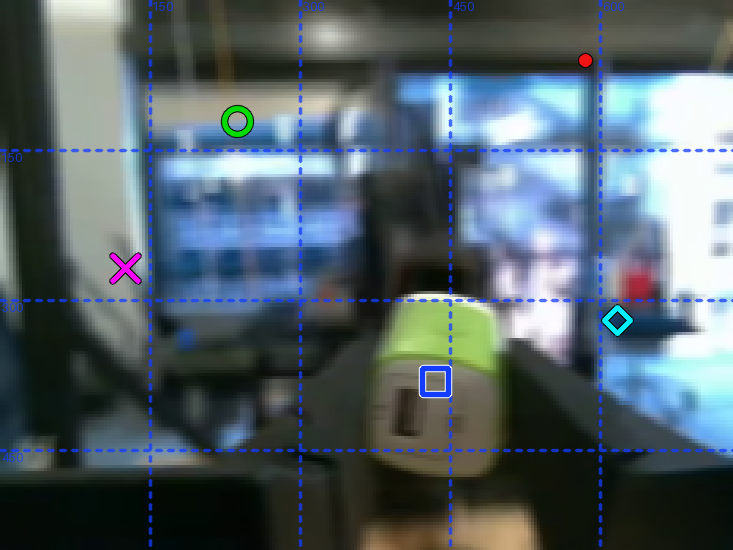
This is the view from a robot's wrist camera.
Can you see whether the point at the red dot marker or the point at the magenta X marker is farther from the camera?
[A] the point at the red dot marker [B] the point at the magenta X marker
A
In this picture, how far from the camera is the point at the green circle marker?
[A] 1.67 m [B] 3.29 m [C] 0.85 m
B
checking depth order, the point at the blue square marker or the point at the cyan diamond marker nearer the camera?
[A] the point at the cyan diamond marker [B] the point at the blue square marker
B
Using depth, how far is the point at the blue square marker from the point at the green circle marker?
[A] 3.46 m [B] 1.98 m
A
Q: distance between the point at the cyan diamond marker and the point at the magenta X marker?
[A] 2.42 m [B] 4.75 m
A
